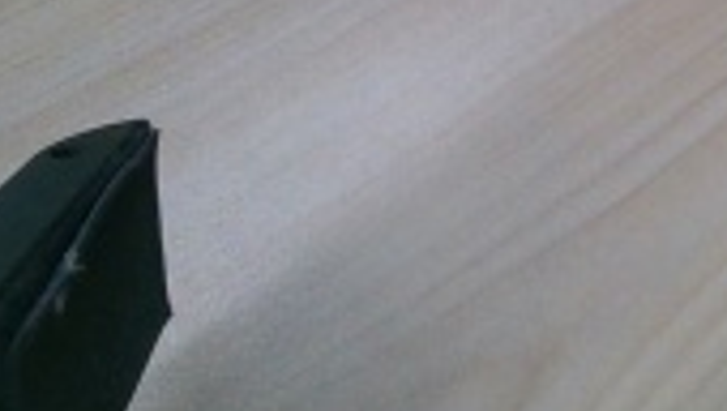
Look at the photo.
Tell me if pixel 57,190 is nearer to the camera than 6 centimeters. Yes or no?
no
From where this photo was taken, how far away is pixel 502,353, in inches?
5 inches
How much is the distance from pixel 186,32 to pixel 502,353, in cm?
7 centimeters
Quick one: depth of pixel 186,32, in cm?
15 centimeters
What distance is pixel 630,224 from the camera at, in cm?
15 centimeters
